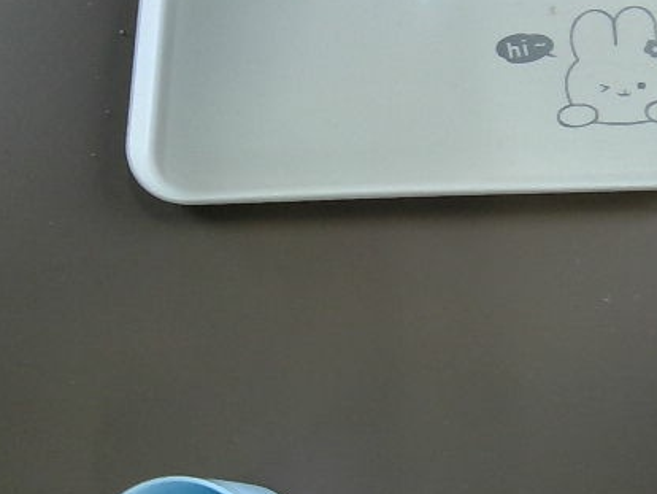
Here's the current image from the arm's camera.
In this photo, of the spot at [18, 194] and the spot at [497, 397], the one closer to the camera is the spot at [497, 397].
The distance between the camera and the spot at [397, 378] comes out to 34.1 cm.
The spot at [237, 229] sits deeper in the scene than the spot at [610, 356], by 5.2 cm.
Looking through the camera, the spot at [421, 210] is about 35.6 cm away.
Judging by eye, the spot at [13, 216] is 40.3 cm from the camera.
